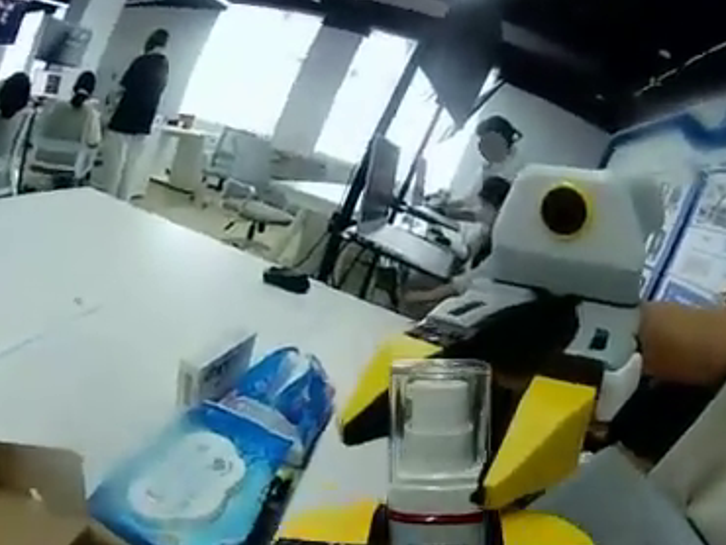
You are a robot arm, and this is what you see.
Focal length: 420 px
- Tell me the distance between the camera and point (503, 108).
A. 153.9 inches
B. 299.6 inches
C. 79.1 inches
- A.
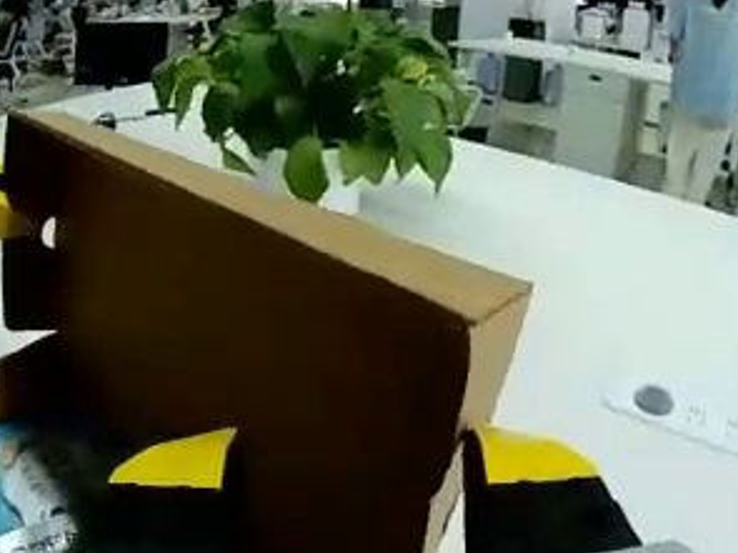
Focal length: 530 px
- Tell me the distance between the camera and point (63, 238).
A. 1.3 inches
B. 5.5 inches
C. 11.2 inches
D. 2.7 inches
- C.
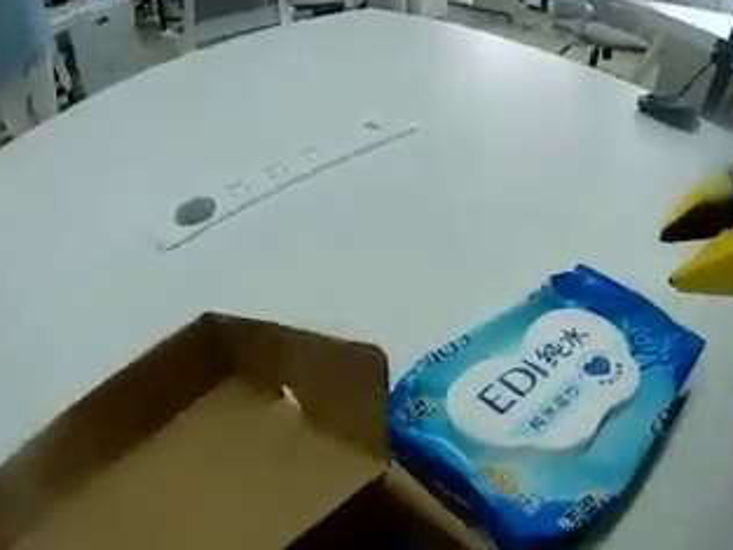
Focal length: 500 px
- Tell me the distance between the camera and the flush power strip seen at (289, 181).
A. 17.9 inches
B. 9.1 inches
- A.
